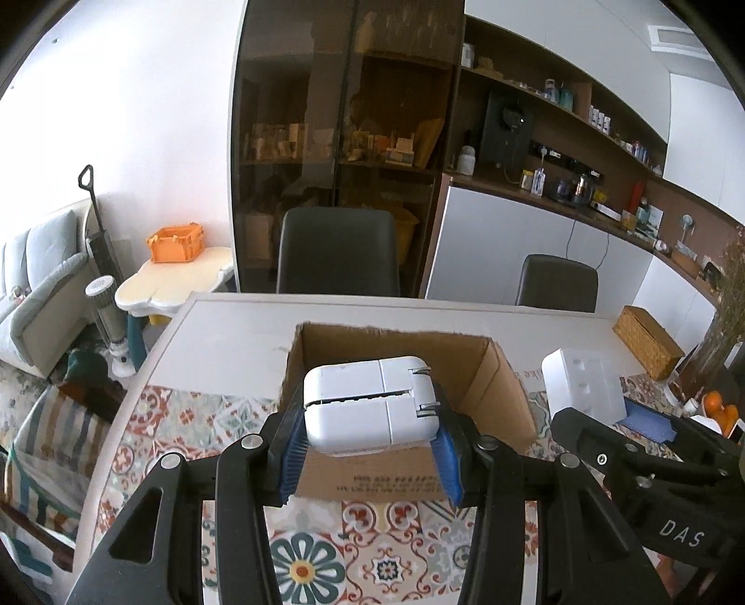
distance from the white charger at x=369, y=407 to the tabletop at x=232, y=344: 18.5 inches
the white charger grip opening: 1.7 inches
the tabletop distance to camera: 19.0 inches
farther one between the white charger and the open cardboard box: the open cardboard box
